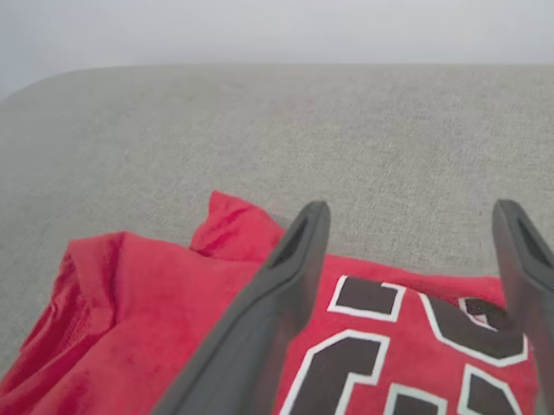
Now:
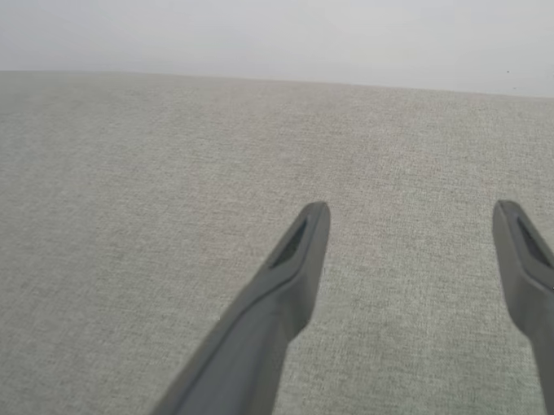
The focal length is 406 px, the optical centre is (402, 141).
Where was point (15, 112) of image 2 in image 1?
[139, 107]
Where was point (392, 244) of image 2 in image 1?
[478, 234]
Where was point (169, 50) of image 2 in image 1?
[259, 37]
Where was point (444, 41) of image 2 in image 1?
[528, 8]
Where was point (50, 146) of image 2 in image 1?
[169, 138]
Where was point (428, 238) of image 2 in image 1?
hidden
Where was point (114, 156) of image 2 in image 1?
[222, 146]
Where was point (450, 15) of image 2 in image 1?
out of view
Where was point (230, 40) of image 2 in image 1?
[313, 23]
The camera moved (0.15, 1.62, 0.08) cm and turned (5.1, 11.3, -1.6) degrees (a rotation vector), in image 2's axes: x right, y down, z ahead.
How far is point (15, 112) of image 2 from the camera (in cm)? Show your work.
In image 1: (139, 107)
Lens distortion: too large to triangulate
Depth by eye ≈ 36.2 cm
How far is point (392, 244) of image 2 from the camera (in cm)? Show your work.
In image 1: (478, 234)
Lens distortion: small
Without the rotation = (478, 234) rotated by (-5.1, -11.3, 1.6) degrees = (395, 272)
Shift in y = 272 − 244 = 28 px
Pixels from centre = 272 − 141 = 131 px
Depth = (focal length × move down − pixels from centre × move ahead) / shift = (406 × 1.62 − 131 × 0.08) / 28 = (657.72 − 10.48) / 28 = 647.24 / 28 = 23.1 cm
